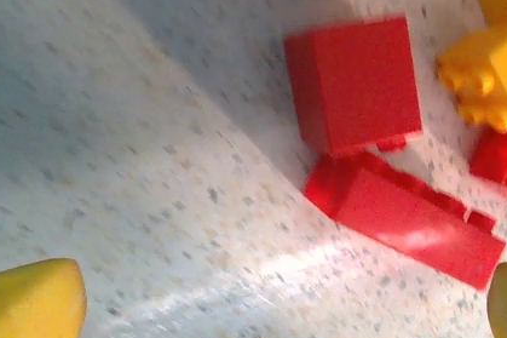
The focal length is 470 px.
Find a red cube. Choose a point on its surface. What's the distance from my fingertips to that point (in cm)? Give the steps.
Where the fingertips would meet: pixel (284, 286), depth ≈ 9.3 cm
Red cube: pixel (353, 84), depth ≈ 14.1 cm
Forward = object depth - fingertip depth = 14.1 - 9.3 = 4.8 cm
Right of the fingertips ≈ 2.1 cm
Down from the fingertips ≈ -4.3 cm
Total distance = √(forward² + right² + down²) = √(4.8² + 2.1² + (-4.3)²) = 6.8 cm
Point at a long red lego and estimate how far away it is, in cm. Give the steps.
Position in the image: (405, 217)
Edges: (389, 247), (423, 182)
Size in pixels = √((423 - 389)² + (247 - 182)²) = 73 px
Physical size ≈ 2.4 cm
Distance from the camera = focal length × physical size / size in pixels = 470 × 2.4 / 73 = 15.5 cm
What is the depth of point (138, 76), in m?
0.16
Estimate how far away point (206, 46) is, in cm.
16.1
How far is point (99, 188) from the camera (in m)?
0.16
